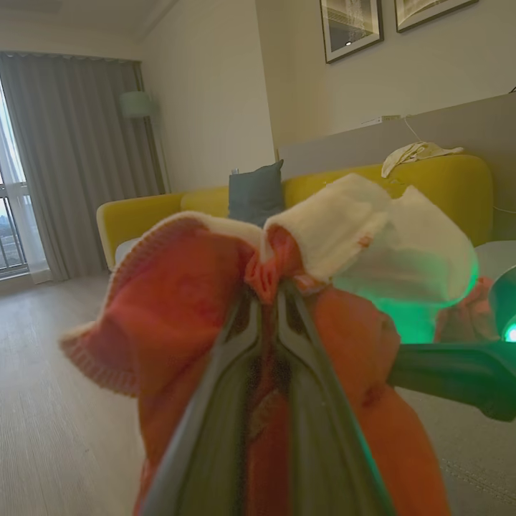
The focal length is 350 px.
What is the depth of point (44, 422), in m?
1.125
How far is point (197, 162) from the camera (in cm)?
325.0
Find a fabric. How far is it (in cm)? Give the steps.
Position in the image: (87, 155)
Edge pixels: (22, 169), (151, 139)
Apparent size = sqrt((151 - 22)**2 + (169 - 139)**2) = 132 px
Physical size ~ 120.5 cm
Depth = focal length * physical size / apparent size = 350 * 120.5 / 132 = 319.5 cm
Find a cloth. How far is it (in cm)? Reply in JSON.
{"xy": [418, 151], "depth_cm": 144.9}
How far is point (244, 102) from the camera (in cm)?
256.8
